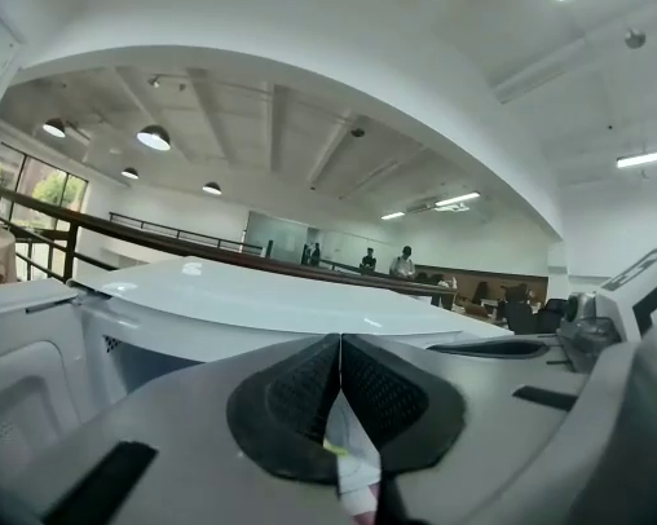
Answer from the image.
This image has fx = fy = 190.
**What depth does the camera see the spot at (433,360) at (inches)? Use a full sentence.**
From the lens, the spot at (433,360) is about 2.7 in away.

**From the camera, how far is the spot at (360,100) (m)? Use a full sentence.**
The range from the camera to the spot at (360,100) is 1.035 m.

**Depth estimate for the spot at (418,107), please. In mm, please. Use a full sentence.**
In camera coordinates, the spot at (418,107) has a depth of 1102 mm.

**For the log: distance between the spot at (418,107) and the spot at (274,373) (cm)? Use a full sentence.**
Between the spot at (418,107) and the spot at (274,373), the distance is 171.8 cm.

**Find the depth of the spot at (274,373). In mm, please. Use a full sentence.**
The camera is separated from the spot at (274,373) by 69 mm.

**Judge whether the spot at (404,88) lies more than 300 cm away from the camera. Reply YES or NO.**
NO

